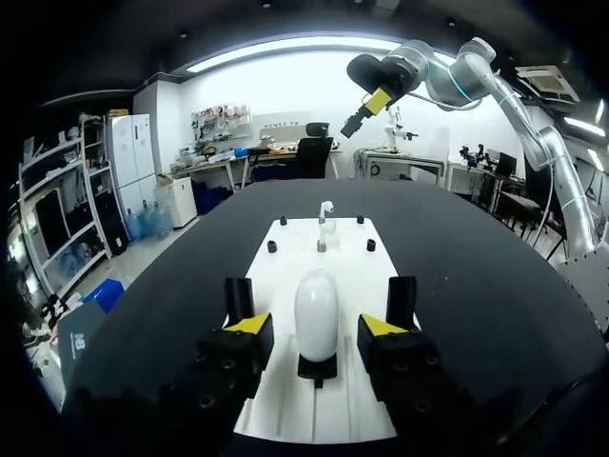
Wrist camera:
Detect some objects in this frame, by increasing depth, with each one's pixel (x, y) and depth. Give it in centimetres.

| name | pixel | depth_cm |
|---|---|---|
| white rectangular board | [285, 407] | 8.8 |
| white egg-shaped object | [316, 297] | 9.5 |
| black cylindrical knob | [238, 291] | 13.3 |
| black office chair | [310, 159] | 195.0 |
| white cabinet | [177, 197] | 207.0 |
| white desk | [226, 165] | 239.2 |

